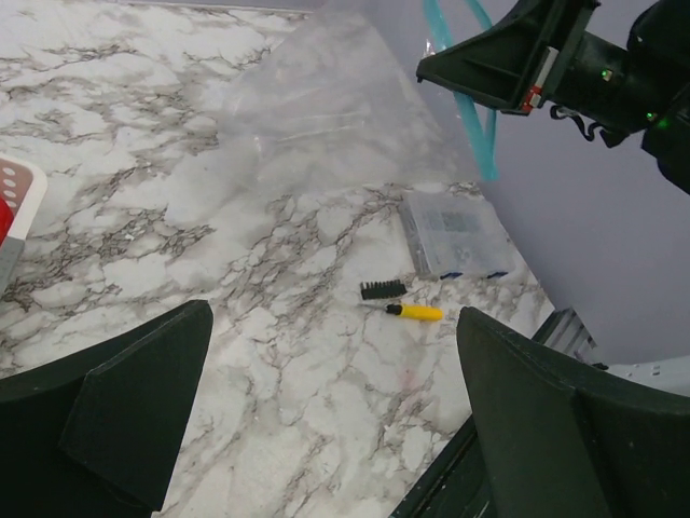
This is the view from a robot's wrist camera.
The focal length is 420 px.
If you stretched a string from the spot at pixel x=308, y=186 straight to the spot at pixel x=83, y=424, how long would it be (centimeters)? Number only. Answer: 53
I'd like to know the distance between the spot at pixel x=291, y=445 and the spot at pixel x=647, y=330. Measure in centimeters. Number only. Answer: 69
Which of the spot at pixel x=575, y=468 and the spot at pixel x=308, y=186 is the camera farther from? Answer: spot at pixel x=308, y=186
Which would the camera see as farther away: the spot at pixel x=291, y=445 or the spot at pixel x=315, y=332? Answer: spot at pixel x=315, y=332
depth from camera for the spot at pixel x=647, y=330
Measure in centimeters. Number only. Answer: 77
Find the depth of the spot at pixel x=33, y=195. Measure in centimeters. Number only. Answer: 31
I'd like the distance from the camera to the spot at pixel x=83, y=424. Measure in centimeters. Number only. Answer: 8
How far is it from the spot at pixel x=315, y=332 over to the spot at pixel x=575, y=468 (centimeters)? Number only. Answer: 44
